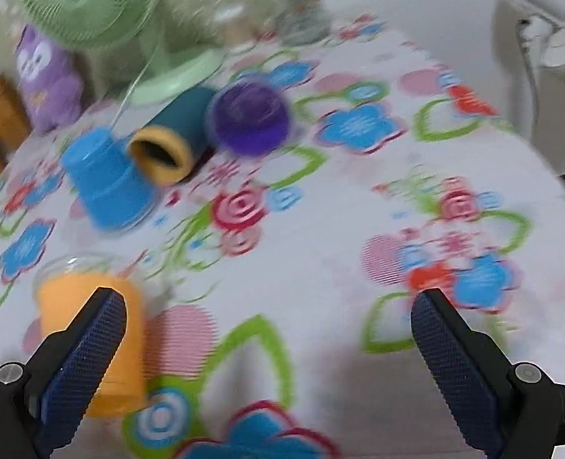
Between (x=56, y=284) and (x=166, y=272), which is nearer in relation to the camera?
(x=56, y=284)

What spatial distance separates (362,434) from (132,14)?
52.1 centimetres

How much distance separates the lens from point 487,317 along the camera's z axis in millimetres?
182

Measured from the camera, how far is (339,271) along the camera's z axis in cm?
23.5

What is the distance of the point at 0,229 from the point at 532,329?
56.1 cm

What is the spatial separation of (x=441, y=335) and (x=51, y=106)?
710 mm

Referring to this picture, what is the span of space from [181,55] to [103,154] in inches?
15.67

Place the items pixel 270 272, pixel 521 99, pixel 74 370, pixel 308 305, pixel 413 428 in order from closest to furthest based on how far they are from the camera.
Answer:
1. pixel 74 370
2. pixel 413 428
3. pixel 308 305
4. pixel 270 272
5. pixel 521 99

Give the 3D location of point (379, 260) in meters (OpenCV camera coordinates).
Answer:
(0.059, 0.020, 0.231)

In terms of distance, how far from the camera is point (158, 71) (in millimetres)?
559

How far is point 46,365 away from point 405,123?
1.063 ft

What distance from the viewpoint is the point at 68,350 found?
0.267 ft

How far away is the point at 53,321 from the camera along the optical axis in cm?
18.3

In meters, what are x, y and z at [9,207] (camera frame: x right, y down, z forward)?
(-0.392, -0.021, 0.450)

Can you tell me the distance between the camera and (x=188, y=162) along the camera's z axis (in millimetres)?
336

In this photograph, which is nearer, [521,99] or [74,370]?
[74,370]

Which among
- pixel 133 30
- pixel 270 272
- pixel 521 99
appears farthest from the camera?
pixel 521 99

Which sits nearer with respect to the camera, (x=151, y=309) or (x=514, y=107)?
(x=151, y=309)

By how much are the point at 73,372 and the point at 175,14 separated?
68.3 cm

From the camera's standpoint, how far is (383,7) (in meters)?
0.618

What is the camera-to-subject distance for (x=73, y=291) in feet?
0.617

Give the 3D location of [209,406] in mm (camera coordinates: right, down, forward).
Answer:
(-39, 99, 193)

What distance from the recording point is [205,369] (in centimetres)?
21.1
